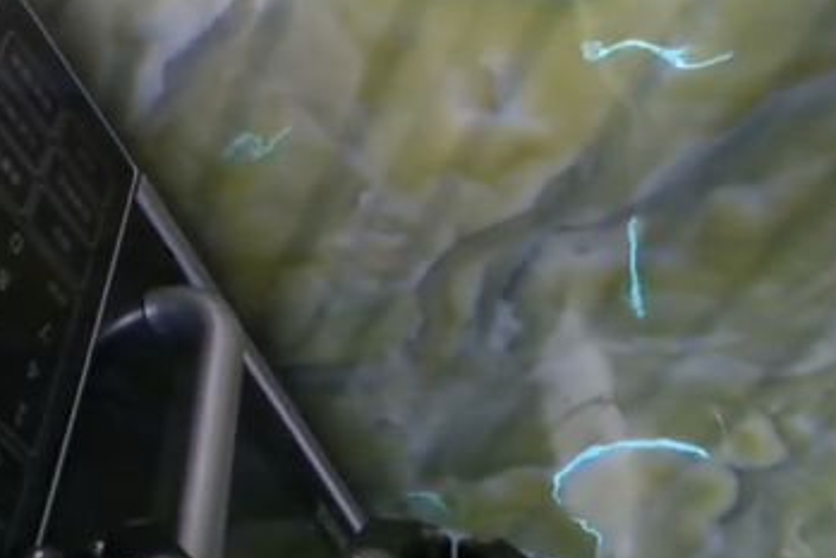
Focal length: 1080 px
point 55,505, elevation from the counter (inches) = 6.0
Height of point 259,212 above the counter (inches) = 0.0
